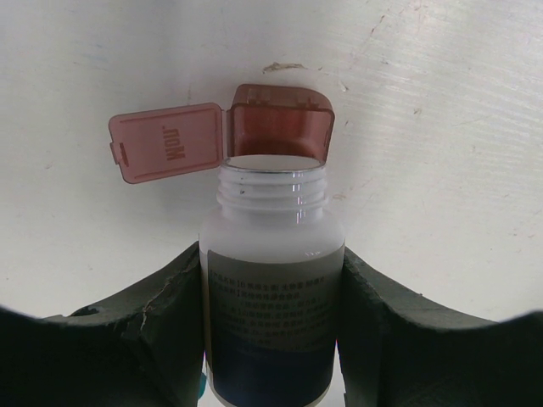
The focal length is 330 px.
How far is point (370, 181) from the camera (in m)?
0.17
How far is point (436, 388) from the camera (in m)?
0.06
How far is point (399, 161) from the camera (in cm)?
15.8
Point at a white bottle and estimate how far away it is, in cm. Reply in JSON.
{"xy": [272, 245], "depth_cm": 9.6}
